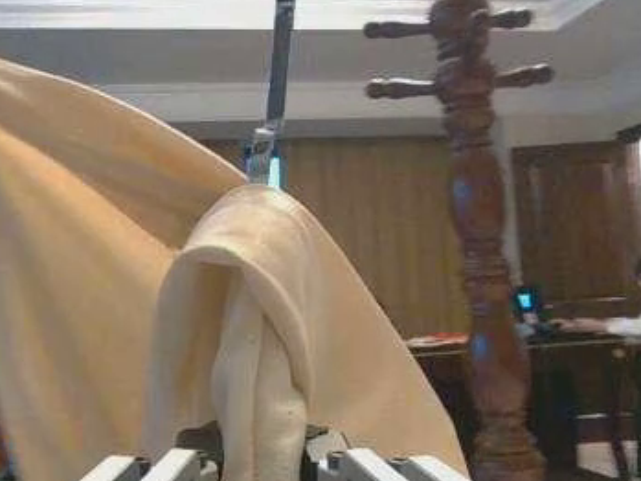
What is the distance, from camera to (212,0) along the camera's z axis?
3.621 meters

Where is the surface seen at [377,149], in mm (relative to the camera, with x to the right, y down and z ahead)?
(407, -673, 5510)

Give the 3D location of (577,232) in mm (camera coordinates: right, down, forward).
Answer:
(1713, -47, 5121)

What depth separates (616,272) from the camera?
16.834ft

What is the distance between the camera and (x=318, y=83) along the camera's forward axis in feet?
15.554

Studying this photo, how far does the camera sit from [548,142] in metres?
5.176

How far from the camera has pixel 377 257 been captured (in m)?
5.436

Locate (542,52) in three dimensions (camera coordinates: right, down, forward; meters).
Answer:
(1.304, -1.117, 4.549)

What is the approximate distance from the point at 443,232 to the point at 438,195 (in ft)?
0.911

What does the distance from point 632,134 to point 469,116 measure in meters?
4.574

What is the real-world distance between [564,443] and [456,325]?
1.721 metres

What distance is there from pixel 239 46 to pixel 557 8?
1725 mm

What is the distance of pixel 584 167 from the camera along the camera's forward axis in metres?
5.167

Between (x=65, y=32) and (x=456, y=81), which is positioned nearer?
(x=456, y=81)

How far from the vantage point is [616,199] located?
517.5cm

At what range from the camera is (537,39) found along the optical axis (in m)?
4.327

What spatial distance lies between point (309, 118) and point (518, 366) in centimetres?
393.7

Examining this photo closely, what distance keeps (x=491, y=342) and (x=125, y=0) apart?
306.2 centimetres

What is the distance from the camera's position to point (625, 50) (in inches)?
185.61
